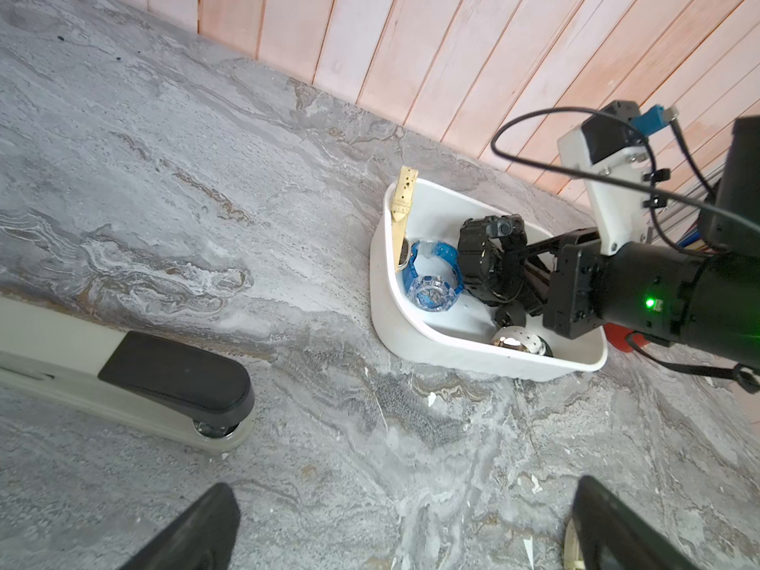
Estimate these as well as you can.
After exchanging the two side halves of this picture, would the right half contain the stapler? Yes.
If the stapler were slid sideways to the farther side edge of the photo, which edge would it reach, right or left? Right.
